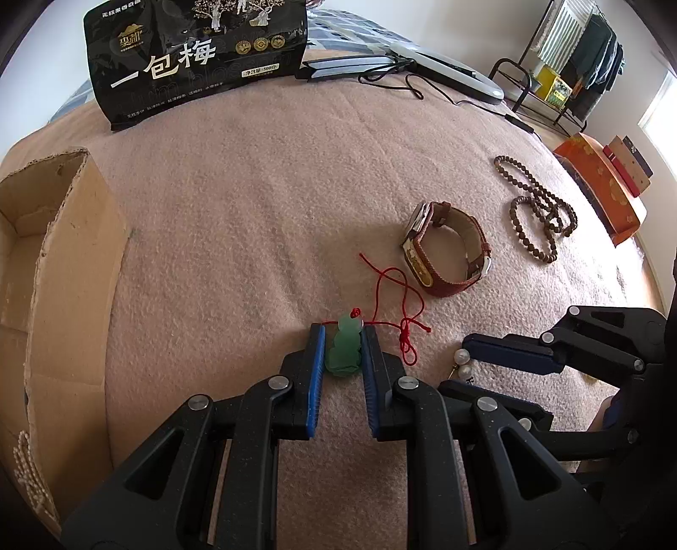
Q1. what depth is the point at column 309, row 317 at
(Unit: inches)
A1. 4.8 inches

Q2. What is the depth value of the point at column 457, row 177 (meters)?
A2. 0.197 meters

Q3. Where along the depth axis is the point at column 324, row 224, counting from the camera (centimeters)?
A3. 14.8 centimeters

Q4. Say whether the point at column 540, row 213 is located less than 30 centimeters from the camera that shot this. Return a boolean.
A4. True

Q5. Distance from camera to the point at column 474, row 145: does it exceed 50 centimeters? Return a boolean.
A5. False

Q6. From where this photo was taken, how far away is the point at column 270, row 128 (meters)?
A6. 0.185 meters

